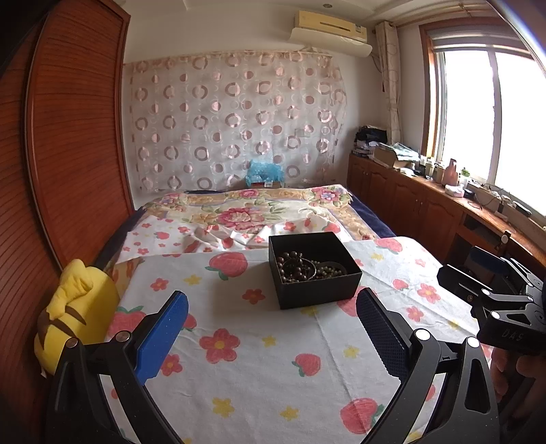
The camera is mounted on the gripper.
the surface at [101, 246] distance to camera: 78.2 cm.
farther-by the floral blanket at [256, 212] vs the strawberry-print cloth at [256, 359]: 102.3 cm.
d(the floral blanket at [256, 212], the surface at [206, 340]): 103.9 cm.
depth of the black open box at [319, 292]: 29.9 cm.
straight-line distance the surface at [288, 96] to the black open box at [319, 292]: 207.1 cm.
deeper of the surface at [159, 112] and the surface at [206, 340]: The surface at [159, 112].
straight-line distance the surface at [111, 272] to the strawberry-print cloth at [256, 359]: 70.5 cm.
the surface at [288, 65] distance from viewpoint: 160.5 cm.
